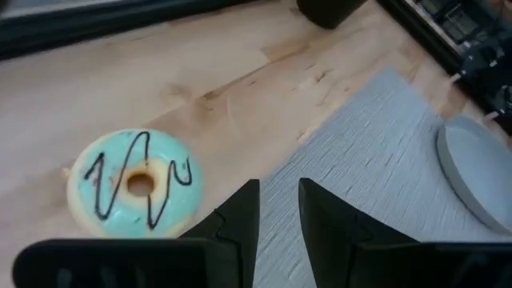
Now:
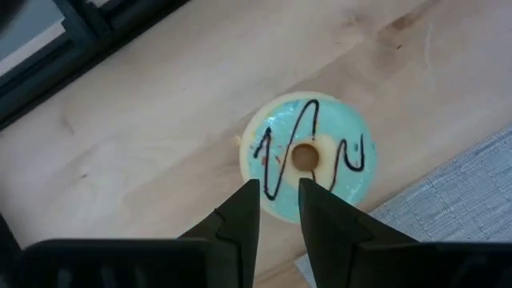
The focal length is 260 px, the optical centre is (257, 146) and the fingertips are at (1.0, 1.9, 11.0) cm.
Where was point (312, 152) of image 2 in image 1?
[147, 181]
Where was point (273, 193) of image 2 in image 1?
[105, 212]
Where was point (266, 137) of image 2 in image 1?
[99, 160]
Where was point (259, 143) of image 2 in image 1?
[91, 166]
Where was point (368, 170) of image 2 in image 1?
[196, 184]
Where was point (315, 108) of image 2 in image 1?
[146, 137]
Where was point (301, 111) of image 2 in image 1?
[133, 139]
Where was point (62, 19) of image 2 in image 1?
out of view
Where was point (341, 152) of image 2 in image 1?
[171, 171]
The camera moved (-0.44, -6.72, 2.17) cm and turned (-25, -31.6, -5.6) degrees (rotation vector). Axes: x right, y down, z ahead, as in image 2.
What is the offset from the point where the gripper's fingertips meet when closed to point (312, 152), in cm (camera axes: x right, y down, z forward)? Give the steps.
In image 1: (147, 181)
Lens distortion: small
With the camera's turn undone = (147, 181) rotated by (25, 31.6, 5.6) degrees = (300, 60)
Parallax in y = 60 - 152 = -92 px
Pixels from centre = 60 - 146 = -86 px
Depth = (focal length * move down - pixels from centre * move ahead) / parallax = (260 * (-6.72) - (-86) * 2.17) / (-92) = (-1747.2 - (-186.62)) / (-92) = -1560.58 / (-92) = 17.0 cm
Right of the camera = (x - centre x) * depth / focal length = (312 - 257) * 17.0 / 260 = 3.6 cm
Down from the camera = (y - centre y) * depth / focal length = (152 - 146) * 17.0 / 260 = 0.4 cm
From the fingertips = (right, down, depth) - fingertips = (3.6, 0.4, 17.0) - (1.0, 1.9, 11.0) = (2.6, -1.5, 6.0) cm
Would the fingertips close on that exact spot? no
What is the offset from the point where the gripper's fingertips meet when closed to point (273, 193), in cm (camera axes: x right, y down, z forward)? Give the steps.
In image 1: (105, 212)
Lens distortion: small
With the camera's turn undone = (105, 212) rotated by (25, 31.6, 5.6) degrees = (265, 86)
Parallax in y = 86 - 193 = -107 px
Pixels from centre = 86 - 146 = -60 px
Depth = (focal length * move down - pixels from centre * move ahead) / parallax = (260 * (-6.72) - (-60) * 2.17) / (-107) = (-1747.2 - (-130.2)) / (-107) = -1617 / (-107) = 15.1 cm
Right of the camera = (x - centre x) * depth / focal length = (273 - 257) * 15.1 / 260 = 0.9 cm
Down from the camera = (y - centre y) * depth / focal length = (193 - 146) * 15.1 / 260 = 2.7 cm
From the fingertips = (right, down, depth) - fingertips = (0.9, 2.7, 15.1) - (1.0, 1.9, 11.0) = (-0.1, 0.8, 4.1) cm
Would the fingertips close on that exact spot? no
